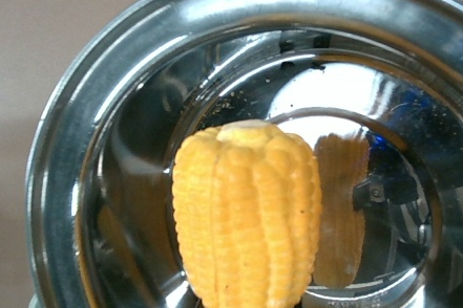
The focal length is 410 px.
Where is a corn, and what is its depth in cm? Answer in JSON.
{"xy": [247, 180], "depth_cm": 11.5}
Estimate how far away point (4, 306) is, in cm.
40.5
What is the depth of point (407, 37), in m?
0.131
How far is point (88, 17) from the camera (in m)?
0.309
